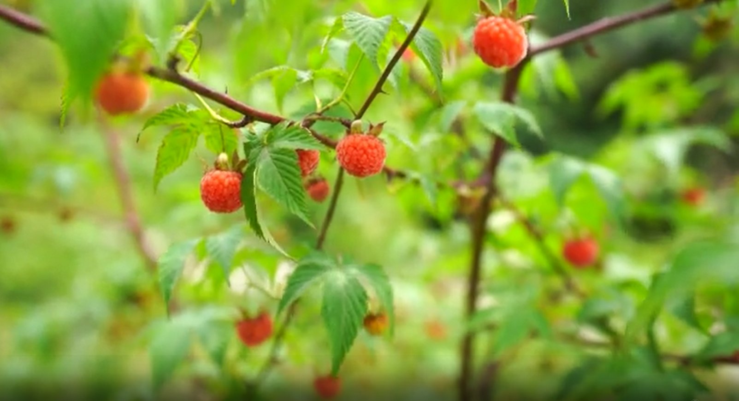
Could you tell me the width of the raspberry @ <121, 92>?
Just about 1.7 cm.
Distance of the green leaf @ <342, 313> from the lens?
It's 25.5 cm away.
